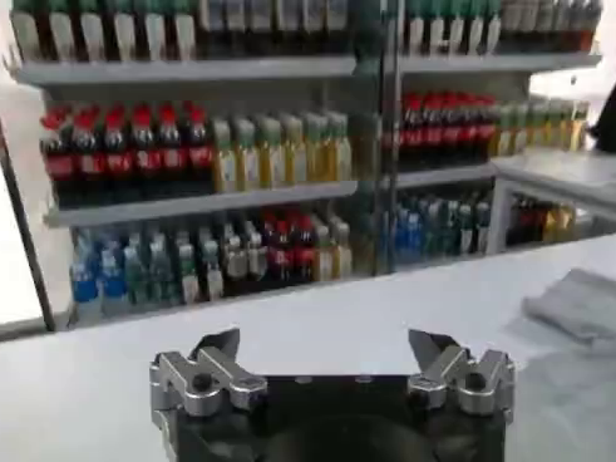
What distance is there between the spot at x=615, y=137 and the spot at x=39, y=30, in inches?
Roughly 66 in.

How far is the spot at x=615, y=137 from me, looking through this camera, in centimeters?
I'd say 132 cm.

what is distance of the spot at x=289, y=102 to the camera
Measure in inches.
It's roughly 61 in from the lens.

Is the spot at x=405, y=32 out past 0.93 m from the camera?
Yes.

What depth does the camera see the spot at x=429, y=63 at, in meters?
The depth is 1.29 m.

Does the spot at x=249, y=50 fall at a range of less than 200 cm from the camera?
Yes.

